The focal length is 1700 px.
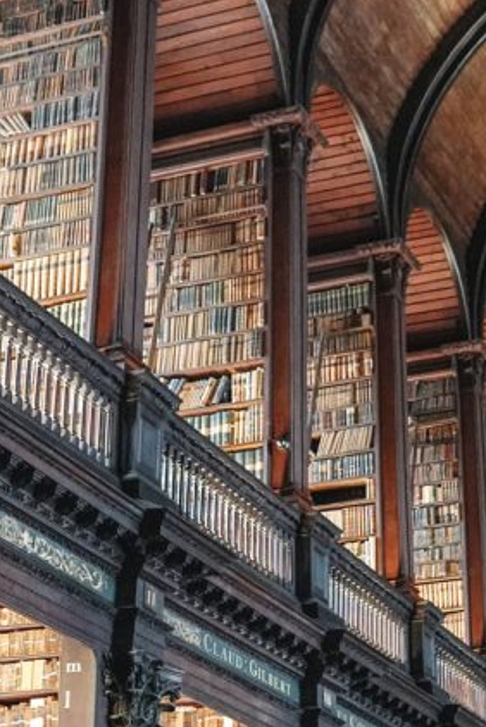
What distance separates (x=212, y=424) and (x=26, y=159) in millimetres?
2679

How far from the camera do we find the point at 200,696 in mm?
9583

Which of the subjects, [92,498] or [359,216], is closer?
[92,498]

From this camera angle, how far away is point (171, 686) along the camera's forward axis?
29.1ft

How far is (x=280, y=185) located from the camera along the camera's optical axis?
11835 mm

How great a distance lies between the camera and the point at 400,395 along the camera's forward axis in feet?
43.9

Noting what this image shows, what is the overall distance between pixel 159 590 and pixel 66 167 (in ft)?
8.00

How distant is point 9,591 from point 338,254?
6631mm

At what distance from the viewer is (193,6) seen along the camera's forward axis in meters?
11.8

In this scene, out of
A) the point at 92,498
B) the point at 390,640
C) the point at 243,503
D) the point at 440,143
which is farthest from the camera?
the point at 440,143

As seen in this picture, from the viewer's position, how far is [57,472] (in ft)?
26.5

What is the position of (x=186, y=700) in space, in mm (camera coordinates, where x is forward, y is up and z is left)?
(10444, -2035, 341)

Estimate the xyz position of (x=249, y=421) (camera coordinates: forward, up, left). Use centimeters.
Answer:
(1147, -38, -4)

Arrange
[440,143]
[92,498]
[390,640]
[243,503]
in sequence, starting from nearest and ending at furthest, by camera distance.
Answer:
1. [92,498]
2. [243,503]
3. [390,640]
4. [440,143]

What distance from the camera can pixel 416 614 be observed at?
12.8m

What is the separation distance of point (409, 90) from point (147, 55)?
190 inches

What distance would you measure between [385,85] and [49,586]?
7.05 m

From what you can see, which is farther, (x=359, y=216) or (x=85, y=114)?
(x=359, y=216)

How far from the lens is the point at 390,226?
1374 centimetres

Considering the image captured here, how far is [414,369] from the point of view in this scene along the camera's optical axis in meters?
15.8

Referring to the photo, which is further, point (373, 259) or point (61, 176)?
point (373, 259)

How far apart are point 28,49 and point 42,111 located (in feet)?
1.57

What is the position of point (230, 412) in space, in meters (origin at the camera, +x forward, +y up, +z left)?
(11.62, -0.33, 0.09)
